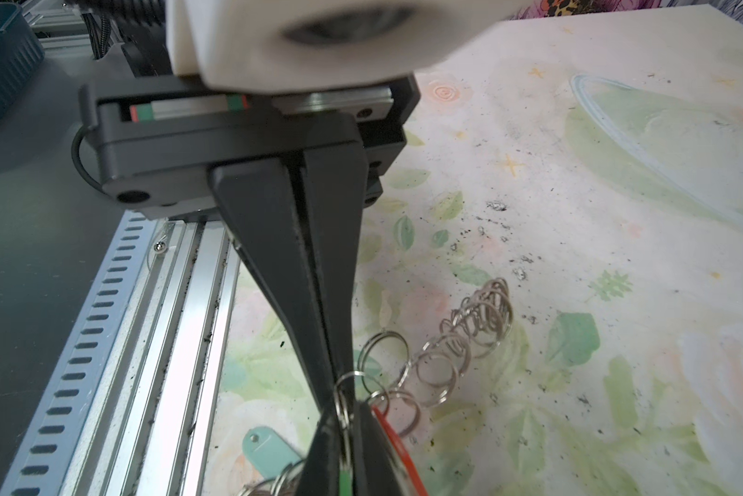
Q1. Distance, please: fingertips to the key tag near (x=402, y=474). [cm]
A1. 3.2cm

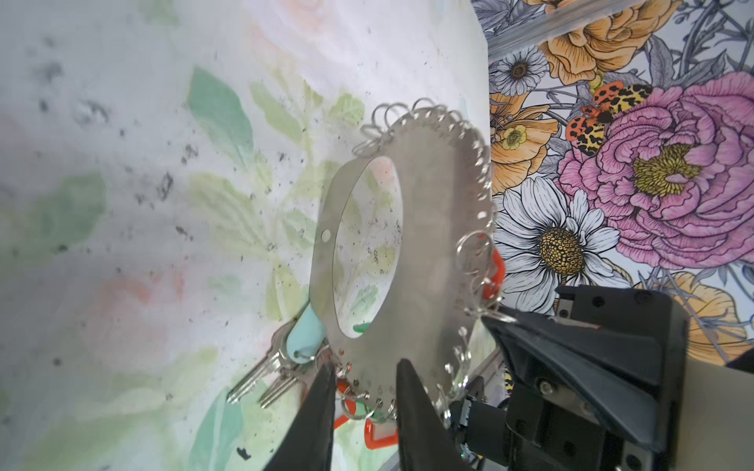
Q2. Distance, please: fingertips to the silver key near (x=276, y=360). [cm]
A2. 10.2cm

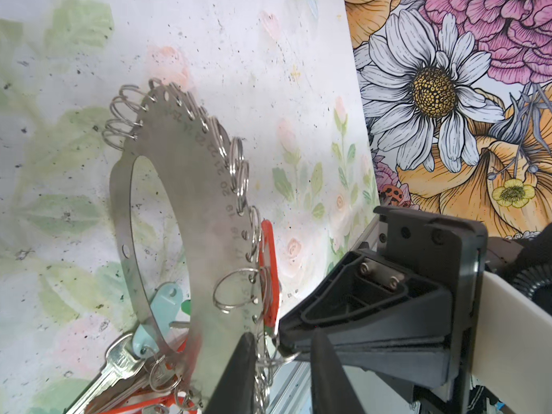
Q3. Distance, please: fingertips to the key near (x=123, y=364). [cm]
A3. 14.7cm

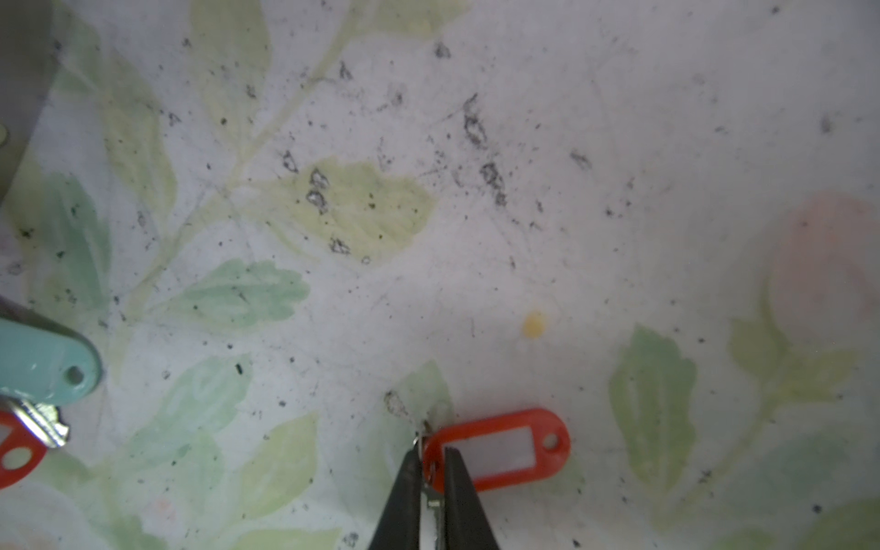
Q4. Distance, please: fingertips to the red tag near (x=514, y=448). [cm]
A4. 3.0cm

